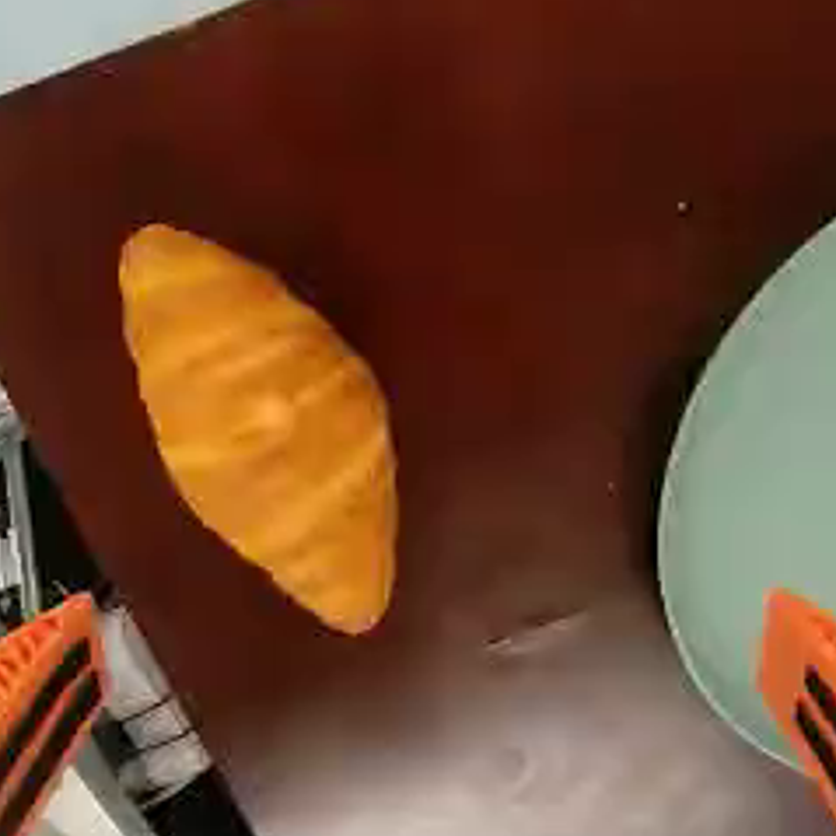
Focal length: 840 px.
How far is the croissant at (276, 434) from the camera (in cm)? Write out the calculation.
Real size ~ 12.1 cm
Endpoints: (119, 276), (393, 551)
Size in pixels = sqrt((393 - 119)**2 + (551 - 276)**2) = 388 px
Depth = focal length * real size / size in pixels = 840 * 12.1 / 388 = 26.2 cm
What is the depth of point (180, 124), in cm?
25.4
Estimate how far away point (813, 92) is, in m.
0.267
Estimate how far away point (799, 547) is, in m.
0.315
